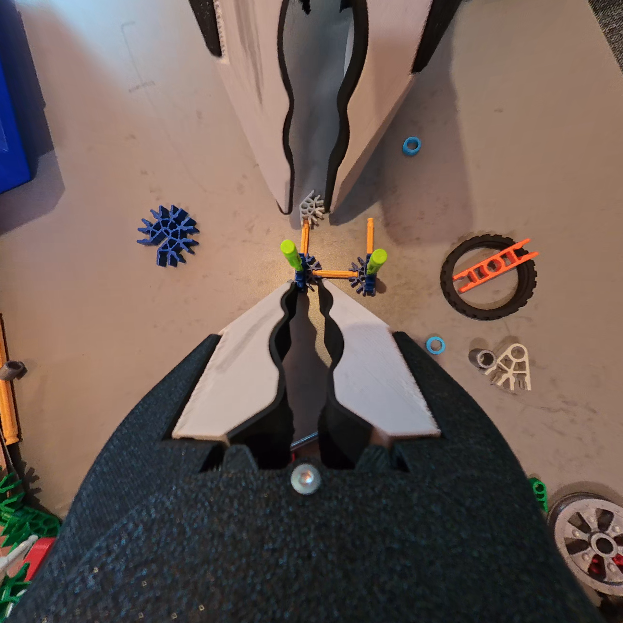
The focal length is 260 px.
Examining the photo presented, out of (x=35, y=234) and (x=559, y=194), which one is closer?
(x=559, y=194)

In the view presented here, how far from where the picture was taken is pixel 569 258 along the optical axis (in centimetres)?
13.8

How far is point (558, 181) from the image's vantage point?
141 millimetres

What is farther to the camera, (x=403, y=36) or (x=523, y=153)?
(x=523, y=153)

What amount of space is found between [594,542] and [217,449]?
0.180m

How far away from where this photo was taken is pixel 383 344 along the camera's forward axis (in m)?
0.090

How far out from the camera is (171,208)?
161 millimetres

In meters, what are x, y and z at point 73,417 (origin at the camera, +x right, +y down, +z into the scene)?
(-0.152, 0.068, 0.166)

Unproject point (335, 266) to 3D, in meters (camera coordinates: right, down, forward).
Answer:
(0.014, -0.026, 0.153)

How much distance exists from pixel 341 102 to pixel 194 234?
11.1 cm

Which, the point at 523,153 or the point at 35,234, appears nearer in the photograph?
the point at 523,153

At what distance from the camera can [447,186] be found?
148mm

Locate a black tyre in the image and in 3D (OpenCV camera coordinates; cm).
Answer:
(453,296), at (7.5, -0.8, 13.8)

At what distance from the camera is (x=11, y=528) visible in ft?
0.487

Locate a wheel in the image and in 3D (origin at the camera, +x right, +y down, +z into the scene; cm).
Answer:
(593, 546), at (13.0, 10.8, 12.0)

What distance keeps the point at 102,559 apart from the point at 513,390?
6.39 inches

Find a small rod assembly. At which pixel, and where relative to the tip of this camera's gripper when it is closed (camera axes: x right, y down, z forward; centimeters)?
(334, 273), offset (1.3, -0.6, -0.3)

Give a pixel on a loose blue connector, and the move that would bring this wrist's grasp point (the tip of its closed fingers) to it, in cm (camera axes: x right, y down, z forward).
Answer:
(167, 235), offset (-8.8, -3.1, 0.8)

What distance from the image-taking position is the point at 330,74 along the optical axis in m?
0.160

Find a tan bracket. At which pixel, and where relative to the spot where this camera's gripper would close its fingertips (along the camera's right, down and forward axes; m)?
[509, 371], offset (0.100, 0.046, -0.019)

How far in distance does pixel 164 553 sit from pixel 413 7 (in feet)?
0.487

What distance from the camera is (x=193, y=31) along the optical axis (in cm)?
17.3
